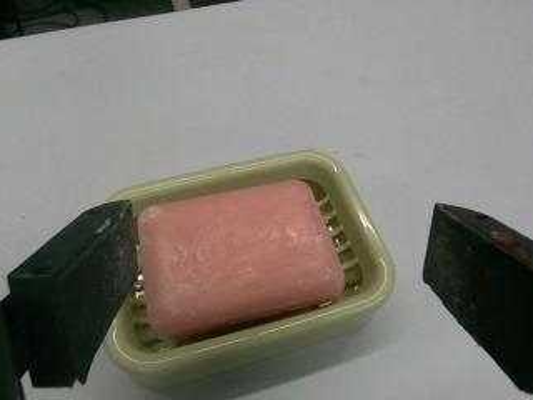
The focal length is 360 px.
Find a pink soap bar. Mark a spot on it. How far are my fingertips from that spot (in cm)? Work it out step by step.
Where the fingertips would meet: at (275, 224), depth ≈ 11.4 cm
Pink soap bar: at (237, 254), depth ≈ 14.0 cm
Ahead = object depth - fingertip depth = 14.0 - 11.4 = 2.6 cm
Right of the fingertips ≈ -1.3 cm
Down from the fingertips ≈ 1.3 cm
Distance = sqrt(ahead^2 + right^2 + down^2) = sqrt(2.6^2 + (-1.3)^2 + 1.3^2) = 3.2 cm
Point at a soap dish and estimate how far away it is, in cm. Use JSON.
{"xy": [367, 287], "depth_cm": 15.1}
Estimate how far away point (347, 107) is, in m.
0.246
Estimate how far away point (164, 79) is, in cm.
25.6
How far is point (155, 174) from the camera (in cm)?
21.4
